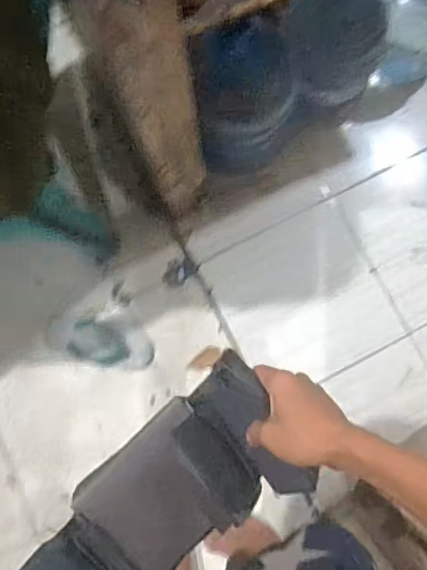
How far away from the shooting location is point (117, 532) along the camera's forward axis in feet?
2.060

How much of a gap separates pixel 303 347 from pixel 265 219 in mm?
334

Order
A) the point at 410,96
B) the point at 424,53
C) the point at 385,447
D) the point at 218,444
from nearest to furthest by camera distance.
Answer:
the point at 385,447
the point at 218,444
the point at 424,53
the point at 410,96

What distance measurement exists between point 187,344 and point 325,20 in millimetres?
827

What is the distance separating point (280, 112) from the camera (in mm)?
1283

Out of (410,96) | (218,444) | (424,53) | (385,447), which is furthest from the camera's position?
(410,96)

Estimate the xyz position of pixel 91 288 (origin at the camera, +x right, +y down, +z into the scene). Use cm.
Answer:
(-31.3, 0.8, 140.7)

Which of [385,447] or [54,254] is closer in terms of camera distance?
[385,447]

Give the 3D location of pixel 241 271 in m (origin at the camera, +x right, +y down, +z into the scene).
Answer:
(0.072, -0.035, 1.362)

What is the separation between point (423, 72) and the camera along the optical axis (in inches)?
54.30

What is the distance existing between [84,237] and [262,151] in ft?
1.654

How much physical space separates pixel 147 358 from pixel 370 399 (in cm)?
55.9

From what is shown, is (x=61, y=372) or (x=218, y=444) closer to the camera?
(x=218, y=444)

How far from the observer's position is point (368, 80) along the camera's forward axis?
1.318 meters

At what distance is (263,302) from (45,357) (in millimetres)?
562

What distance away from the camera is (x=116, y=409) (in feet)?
4.429

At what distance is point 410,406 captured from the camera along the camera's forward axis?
51.83 inches

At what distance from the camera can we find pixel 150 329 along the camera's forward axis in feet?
4.495

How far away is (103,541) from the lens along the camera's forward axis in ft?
2.055

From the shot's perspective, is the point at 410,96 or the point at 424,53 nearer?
the point at 424,53

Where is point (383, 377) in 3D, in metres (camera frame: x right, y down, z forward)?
(0.419, 0.226, 1.333)

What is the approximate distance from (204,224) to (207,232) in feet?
0.074

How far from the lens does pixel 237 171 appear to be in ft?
4.347
